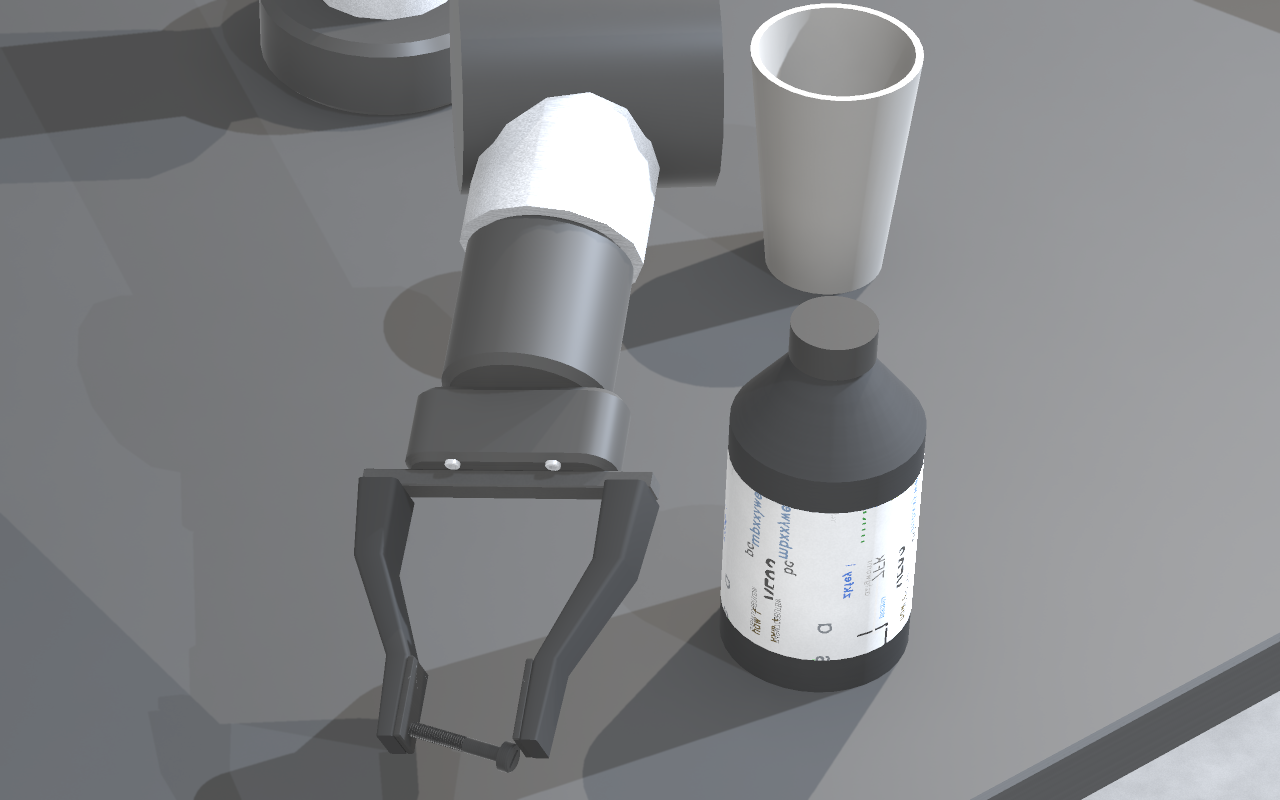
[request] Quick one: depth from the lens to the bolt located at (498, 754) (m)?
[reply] 1.37 m.
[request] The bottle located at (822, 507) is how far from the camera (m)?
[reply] 1.50 m.
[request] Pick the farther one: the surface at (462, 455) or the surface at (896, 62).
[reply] The surface at (896, 62).
